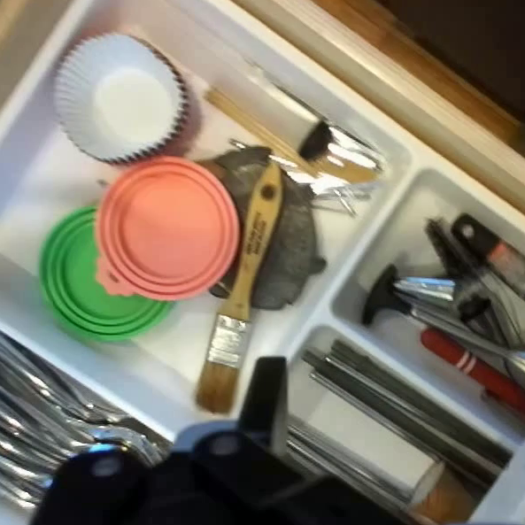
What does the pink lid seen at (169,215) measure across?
About 9.1 centimetres, judging by the image.
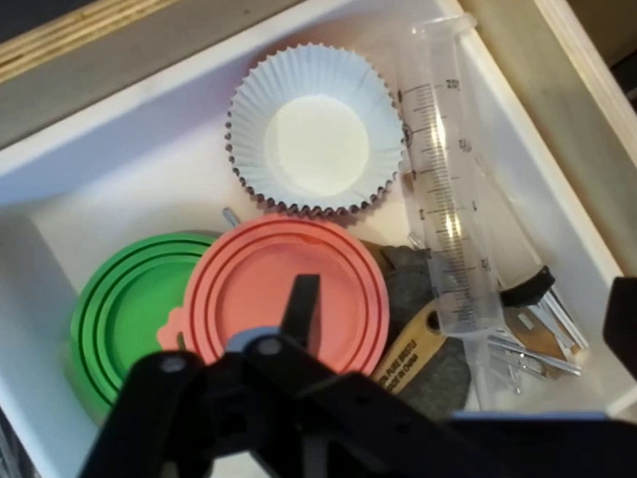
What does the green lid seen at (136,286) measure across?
About 3.6 centimetres, judging by the image.
